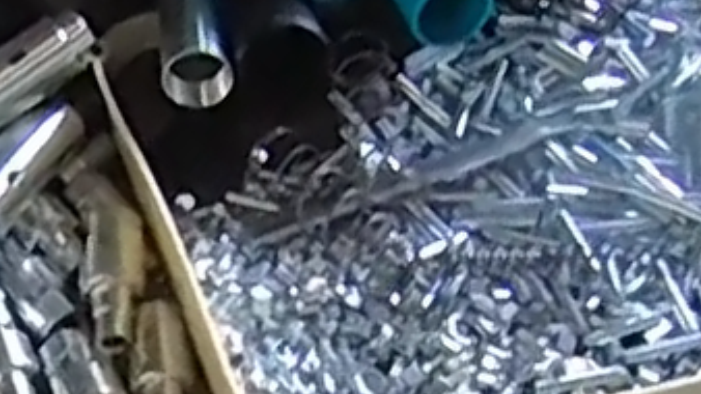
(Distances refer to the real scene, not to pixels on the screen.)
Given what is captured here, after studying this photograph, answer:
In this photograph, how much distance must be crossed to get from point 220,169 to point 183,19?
0.06 meters

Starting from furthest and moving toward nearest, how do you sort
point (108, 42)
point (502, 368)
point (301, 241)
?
point (108, 42)
point (301, 241)
point (502, 368)

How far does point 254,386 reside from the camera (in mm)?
366

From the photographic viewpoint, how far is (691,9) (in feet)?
1.57

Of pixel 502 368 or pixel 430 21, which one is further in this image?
pixel 430 21

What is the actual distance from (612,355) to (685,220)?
0.192ft

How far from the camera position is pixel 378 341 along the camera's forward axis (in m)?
0.39

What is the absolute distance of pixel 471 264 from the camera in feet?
1.34

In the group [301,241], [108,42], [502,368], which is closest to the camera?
[502,368]

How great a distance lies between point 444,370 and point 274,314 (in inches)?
2.31

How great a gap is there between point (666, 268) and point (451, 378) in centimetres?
8.5

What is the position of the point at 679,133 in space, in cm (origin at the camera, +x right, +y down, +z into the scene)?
(11.7, -2.2, 43.3)

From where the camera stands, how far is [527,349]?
38.1cm

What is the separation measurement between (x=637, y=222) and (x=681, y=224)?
14mm

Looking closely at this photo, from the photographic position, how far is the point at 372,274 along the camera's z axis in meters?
0.40

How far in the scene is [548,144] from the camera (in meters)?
0.44

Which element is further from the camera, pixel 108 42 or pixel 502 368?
pixel 108 42

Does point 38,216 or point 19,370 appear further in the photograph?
point 38,216

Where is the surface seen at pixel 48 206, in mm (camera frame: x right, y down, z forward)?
(-112, 3, 455)

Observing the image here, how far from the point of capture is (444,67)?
0.47 metres

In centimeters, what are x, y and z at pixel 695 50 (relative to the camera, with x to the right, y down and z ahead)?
(13.0, -5.5, 46.0)

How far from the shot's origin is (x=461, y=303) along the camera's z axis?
39.5 centimetres

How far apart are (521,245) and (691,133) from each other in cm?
7.7
